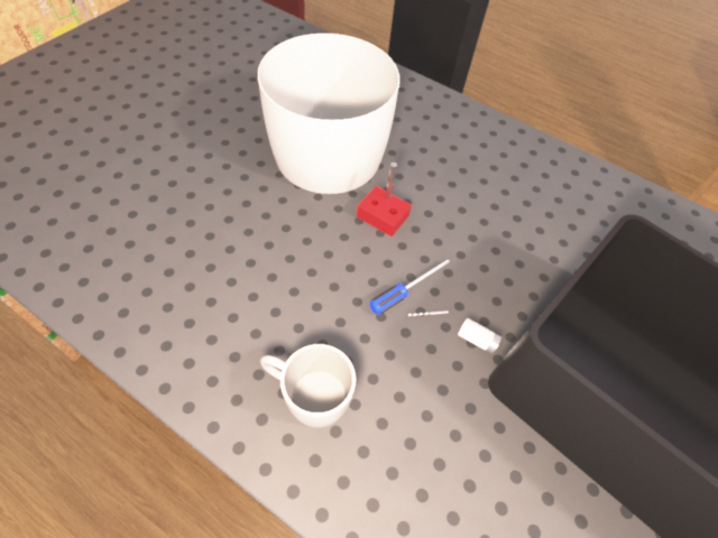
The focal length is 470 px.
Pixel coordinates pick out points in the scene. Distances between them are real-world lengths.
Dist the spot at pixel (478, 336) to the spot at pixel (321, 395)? around 21.2 cm
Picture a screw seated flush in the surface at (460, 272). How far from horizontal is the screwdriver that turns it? around 90 deg
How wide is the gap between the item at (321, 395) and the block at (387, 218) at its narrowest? around 22.8 cm
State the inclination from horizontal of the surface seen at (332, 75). around 87 deg
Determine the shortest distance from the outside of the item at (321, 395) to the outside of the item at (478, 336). around 16.0 cm
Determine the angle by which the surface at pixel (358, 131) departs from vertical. around 1 deg
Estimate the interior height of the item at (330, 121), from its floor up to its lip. around 15.0 cm
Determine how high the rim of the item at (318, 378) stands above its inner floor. around 6.5 cm
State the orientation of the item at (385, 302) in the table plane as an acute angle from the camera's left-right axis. around 37 deg
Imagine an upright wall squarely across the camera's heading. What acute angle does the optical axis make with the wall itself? around 33 deg
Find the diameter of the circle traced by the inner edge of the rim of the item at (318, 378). around 7.5 cm
